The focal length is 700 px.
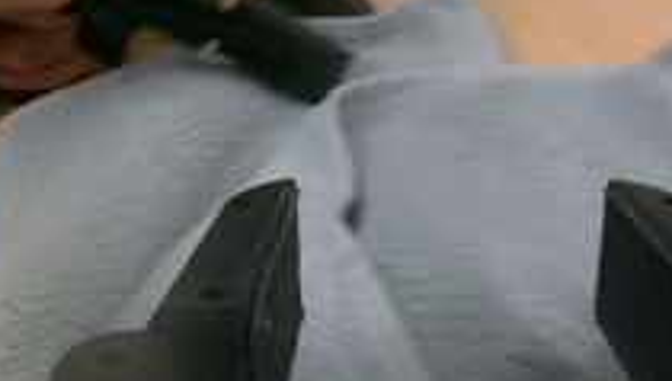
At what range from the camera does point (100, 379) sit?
0.064 metres

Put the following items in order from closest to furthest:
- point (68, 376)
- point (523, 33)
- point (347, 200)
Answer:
point (68, 376) < point (347, 200) < point (523, 33)

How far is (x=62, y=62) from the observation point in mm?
270

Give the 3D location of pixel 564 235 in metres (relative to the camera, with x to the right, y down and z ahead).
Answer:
(0.058, 0.011, 0.172)

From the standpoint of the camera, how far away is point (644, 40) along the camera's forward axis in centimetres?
22.3

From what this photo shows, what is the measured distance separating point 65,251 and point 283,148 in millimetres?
73

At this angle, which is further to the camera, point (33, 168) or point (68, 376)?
point (33, 168)

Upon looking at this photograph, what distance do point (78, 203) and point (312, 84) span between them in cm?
8.4

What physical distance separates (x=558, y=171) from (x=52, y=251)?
0.154 meters

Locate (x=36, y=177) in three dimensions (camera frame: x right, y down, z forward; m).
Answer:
(-0.101, -0.004, 0.244)

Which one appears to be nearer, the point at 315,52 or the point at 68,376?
the point at 68,376

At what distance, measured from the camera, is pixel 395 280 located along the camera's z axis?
183 millimetres

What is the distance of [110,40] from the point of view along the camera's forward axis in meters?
0.226

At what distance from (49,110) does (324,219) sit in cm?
13.1

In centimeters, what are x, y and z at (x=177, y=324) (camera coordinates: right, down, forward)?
(-1.6, 1.4, 7.2)

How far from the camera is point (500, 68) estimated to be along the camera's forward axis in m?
0.218

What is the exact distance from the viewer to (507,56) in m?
0.236

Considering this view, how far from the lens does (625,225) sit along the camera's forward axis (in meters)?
0.091

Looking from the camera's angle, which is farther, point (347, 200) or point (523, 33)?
point (523, 33)

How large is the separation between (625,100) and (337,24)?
0.323ft

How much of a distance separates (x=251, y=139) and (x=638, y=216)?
0.508 ft

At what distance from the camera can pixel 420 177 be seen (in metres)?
0.196

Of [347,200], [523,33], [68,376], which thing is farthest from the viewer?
[523,33]
